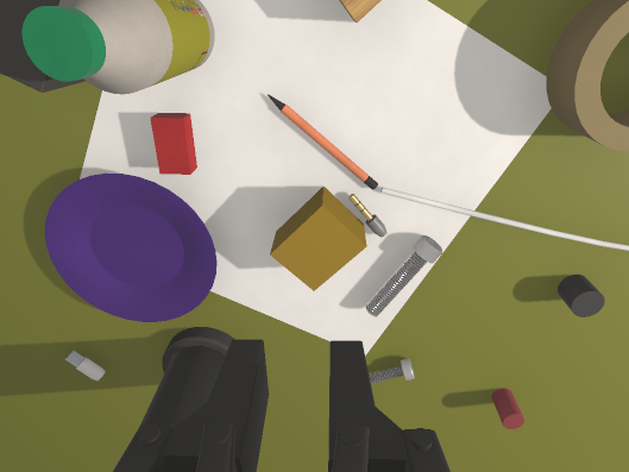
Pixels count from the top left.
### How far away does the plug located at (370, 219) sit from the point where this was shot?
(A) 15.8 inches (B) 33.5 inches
(A) 15.8 inches

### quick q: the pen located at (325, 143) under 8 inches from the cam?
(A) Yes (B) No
(B) No

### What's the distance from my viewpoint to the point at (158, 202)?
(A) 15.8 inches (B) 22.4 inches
(A) 15.8 inches

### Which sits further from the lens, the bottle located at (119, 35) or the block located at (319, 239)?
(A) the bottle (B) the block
(B) the block

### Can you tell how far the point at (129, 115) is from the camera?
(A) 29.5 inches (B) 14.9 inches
(B) 14.9 inches

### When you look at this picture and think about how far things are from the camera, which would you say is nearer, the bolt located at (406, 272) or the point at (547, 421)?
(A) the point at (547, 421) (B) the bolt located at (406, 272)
(B) the bolt located at (406, 272)

